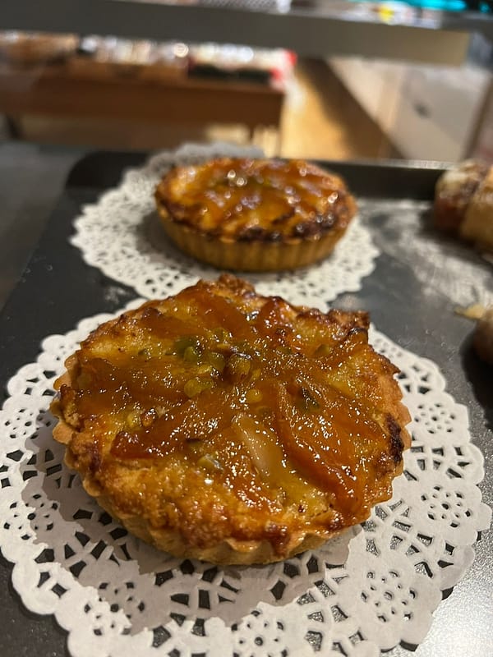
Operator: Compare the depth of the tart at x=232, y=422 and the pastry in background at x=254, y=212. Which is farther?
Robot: That would be the pastry in background.
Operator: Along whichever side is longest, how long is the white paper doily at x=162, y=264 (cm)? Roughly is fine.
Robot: 14 centimetres end to end.
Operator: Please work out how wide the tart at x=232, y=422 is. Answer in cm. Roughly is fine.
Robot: That'd be about 9 centimetres.
